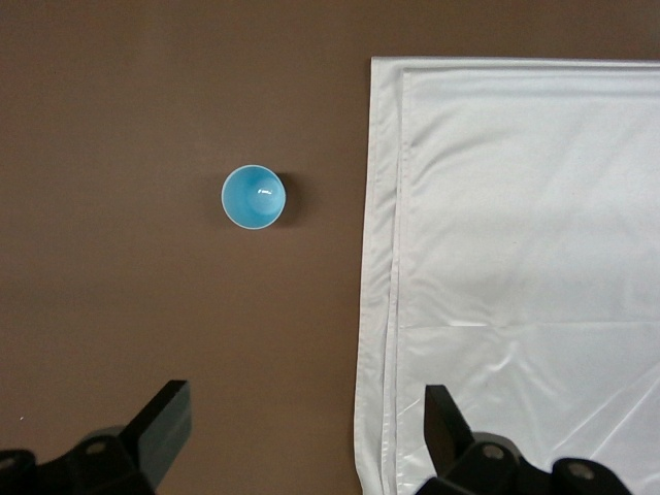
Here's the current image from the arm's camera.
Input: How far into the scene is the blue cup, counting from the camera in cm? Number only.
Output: 55.6
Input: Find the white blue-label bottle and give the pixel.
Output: not in this picture
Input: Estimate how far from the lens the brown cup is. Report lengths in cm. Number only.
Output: not in view
